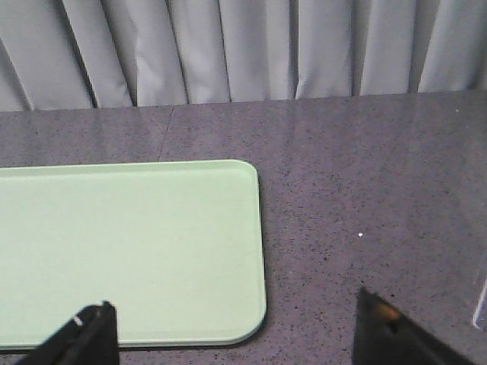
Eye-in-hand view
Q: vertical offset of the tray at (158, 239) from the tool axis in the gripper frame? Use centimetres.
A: Move 11.6cm down.
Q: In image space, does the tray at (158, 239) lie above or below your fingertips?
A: In the photo, the tray at (158, 239) is above the fingertips.
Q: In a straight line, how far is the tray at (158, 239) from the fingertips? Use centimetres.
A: The fingertips are 34.4cm from the tray at (158, 239).
